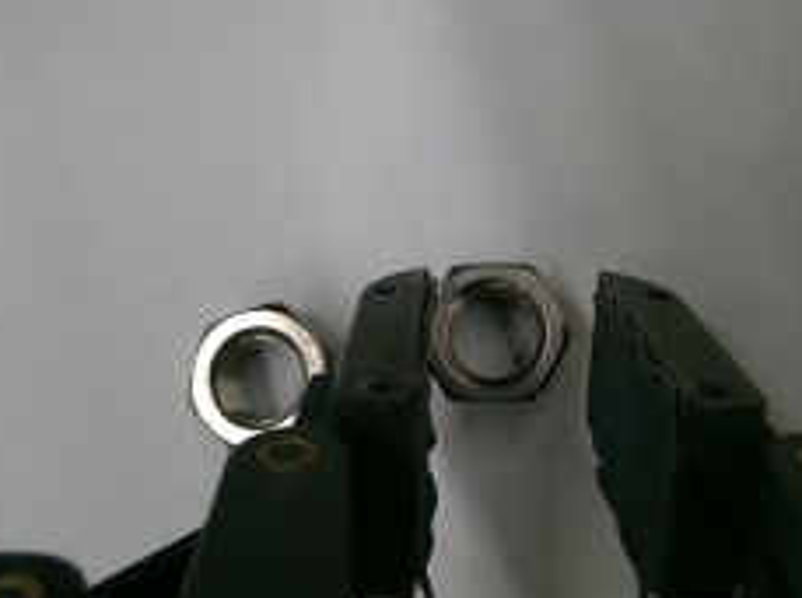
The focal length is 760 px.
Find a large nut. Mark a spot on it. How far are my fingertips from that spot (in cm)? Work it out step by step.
Where the fingertips would meet: at (497, 320), depth ≈ 11.2 cm
Large nut: at (502, 285), depth ≈ 10.9 cm
Forward = object depth − fingertip depth = 10.9 − 11.2 = -0.3 cm
Right of the fingertips ≈ 0.1 cm
Down from the fingertips ≈ -0.5 cm
Total distance = √(forward² + right² + down²) = √((-0.3)² + 0.1² + (-0.5)²) = 0.6 cm
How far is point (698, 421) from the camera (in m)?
0.069
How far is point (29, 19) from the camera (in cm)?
14.1
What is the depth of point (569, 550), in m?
0.114
